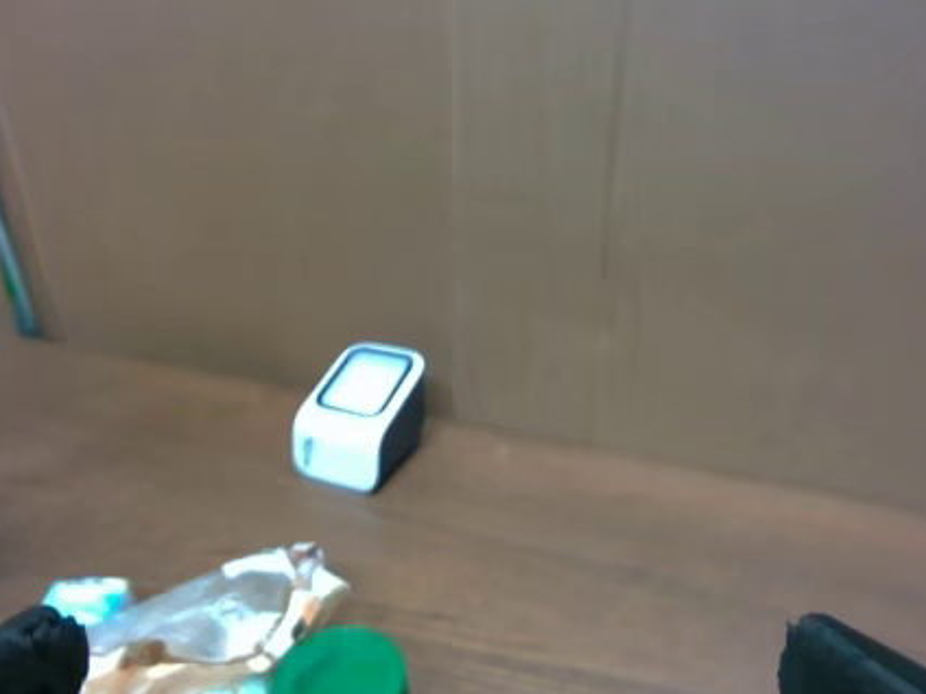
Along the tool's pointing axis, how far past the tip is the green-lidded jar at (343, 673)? 184 millimetres
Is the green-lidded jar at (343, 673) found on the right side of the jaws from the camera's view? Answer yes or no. no
